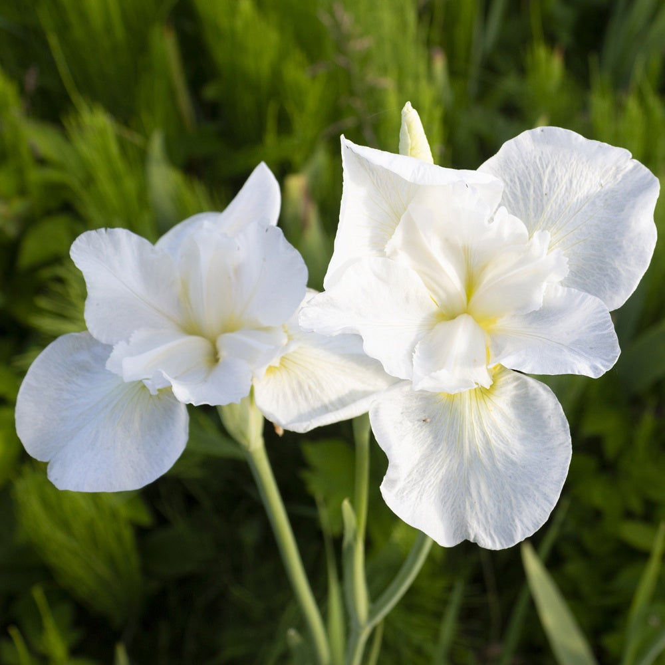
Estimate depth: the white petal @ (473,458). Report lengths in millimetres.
265 mm.
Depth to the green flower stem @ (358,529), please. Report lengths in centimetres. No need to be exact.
32 cm.
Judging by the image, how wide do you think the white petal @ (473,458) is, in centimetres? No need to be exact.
4 cm.
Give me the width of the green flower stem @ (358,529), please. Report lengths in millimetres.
5 mm.
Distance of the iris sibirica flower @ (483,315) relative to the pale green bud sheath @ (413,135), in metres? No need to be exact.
0.05 m.
